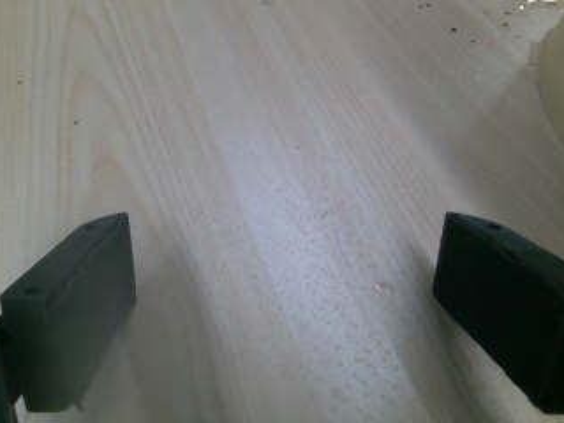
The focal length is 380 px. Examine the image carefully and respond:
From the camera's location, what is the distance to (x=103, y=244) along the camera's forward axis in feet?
0.23

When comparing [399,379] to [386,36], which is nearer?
[399,379]

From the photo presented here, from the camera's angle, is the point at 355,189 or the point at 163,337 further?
the point at 355,189

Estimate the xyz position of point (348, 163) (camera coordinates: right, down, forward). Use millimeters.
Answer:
(21, -16, 125)

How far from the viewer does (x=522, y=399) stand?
86 mm

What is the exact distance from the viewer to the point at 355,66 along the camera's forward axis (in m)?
0.15

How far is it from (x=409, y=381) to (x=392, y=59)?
114 mm

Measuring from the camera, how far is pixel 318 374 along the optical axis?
0.09m

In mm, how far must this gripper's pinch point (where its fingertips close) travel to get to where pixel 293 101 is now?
51

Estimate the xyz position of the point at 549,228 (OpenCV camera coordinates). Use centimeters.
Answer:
(7.7, 0.5, 11.8)

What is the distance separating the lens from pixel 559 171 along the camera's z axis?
12.8 centimetres

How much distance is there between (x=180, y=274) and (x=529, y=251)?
0.260 feet

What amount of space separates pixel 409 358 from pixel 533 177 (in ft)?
0.24

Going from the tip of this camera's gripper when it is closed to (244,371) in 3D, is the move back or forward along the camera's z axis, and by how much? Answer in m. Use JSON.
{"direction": "back", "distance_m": 0.020}

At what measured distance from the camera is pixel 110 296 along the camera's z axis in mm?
74

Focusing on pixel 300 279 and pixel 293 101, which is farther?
pixel 293 101

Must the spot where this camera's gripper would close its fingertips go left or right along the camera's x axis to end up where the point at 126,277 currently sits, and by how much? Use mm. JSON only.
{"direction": "left", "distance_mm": 34}

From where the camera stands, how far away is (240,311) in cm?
10.0

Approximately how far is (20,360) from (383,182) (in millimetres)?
103

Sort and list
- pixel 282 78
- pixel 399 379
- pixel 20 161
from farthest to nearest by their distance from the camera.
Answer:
pixel 282 78
pixel 20 161
pixel 399 379

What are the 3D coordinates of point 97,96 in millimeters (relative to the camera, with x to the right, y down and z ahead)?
(-67, -42, 133)

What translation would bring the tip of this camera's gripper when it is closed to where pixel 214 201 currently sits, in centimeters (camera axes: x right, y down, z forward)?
(-2.0, -0.9, 0.2)

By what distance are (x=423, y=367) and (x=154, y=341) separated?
0.07 m

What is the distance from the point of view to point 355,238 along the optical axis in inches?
4.42

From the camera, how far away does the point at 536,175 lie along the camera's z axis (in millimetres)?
127

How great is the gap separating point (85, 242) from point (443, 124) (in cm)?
11.8

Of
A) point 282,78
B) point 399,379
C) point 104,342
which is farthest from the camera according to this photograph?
point 282,78
